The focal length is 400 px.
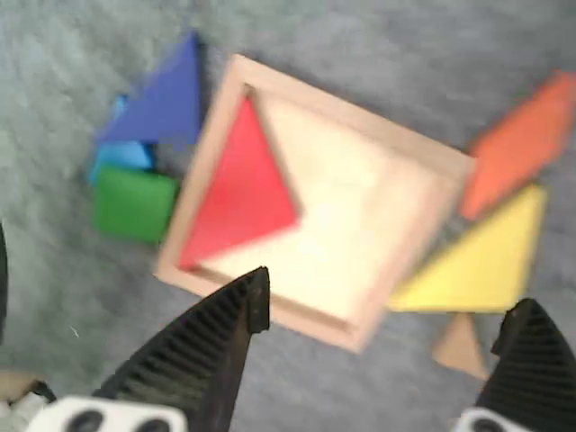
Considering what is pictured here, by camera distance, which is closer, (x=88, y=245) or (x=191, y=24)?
(x=191, y=24)

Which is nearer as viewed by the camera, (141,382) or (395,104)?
(141,382)

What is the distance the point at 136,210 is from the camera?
0.659 feet

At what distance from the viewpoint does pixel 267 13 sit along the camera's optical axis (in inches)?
7.02

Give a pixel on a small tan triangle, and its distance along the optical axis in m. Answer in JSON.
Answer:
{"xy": [459, 346], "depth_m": 0.229}

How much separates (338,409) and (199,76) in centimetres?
21.0

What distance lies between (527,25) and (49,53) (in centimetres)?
21.5

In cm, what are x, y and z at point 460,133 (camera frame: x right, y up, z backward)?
(7.8, 4.0, -19.5)

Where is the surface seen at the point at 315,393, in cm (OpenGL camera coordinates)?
(1.2, -11.0, -25.2)

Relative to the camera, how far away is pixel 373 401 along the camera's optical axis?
252 millimetres

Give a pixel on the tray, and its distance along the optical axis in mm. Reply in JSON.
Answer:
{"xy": [355, 115], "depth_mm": 188}

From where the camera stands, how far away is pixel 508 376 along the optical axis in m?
0.084

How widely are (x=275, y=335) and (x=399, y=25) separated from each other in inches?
6.86

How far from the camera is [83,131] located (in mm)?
200

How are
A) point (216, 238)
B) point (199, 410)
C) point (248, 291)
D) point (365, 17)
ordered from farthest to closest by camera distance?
point (216, 238)
point (365, 17)
point (248, 291)
point (199, 410)

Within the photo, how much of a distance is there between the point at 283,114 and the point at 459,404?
0.204m

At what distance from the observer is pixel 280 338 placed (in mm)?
239

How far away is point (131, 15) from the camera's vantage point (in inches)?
7.09

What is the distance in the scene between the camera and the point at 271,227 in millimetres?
209
